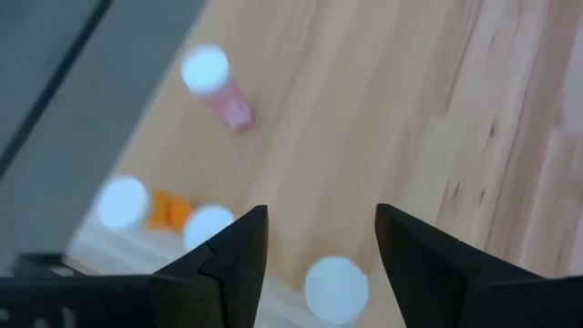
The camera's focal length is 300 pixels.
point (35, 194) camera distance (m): 1.23
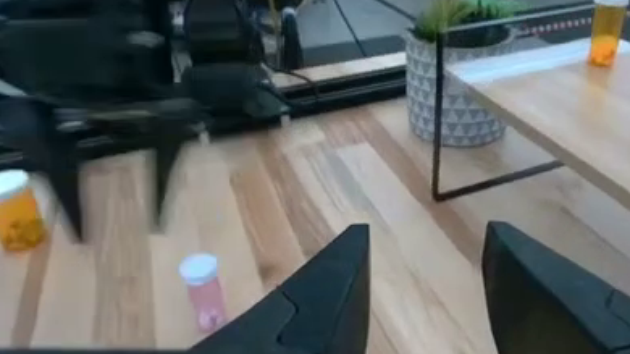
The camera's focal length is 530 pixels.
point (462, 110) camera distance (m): 0.60
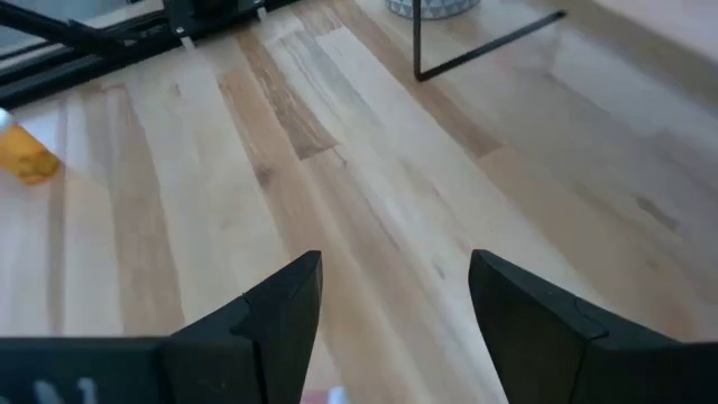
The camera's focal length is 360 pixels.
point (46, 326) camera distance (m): 0.28
